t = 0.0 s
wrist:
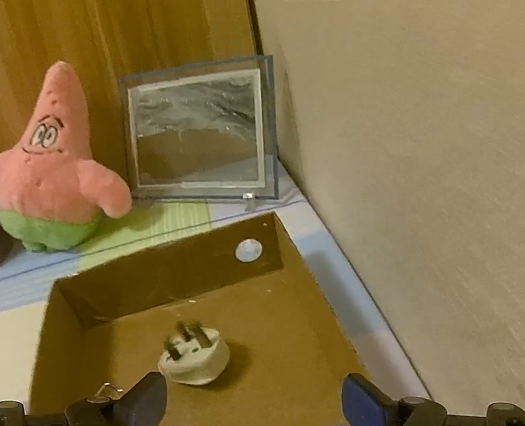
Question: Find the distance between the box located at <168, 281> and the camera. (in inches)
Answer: 14.5

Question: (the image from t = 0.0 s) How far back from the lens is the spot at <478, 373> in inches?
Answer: 7.6

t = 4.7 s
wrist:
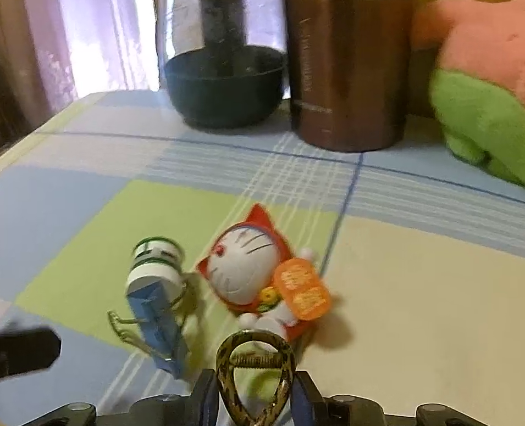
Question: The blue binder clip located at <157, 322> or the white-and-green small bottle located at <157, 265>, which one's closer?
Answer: blue binder clip

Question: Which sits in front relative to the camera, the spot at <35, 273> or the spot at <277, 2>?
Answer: spot at <35, 273>

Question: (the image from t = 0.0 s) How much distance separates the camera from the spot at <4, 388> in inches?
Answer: 12.4

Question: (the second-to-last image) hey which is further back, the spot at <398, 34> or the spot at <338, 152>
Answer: spot at <338, 152>

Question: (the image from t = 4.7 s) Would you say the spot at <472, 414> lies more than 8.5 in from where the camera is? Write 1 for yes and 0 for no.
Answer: 0

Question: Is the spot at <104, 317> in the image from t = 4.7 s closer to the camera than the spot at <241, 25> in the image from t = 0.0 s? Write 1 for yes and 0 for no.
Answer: 1

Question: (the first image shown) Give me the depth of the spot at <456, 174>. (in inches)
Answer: 7.5

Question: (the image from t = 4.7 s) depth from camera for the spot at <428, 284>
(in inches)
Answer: 8.7

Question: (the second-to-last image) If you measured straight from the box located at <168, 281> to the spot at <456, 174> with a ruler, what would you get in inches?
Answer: 10.5

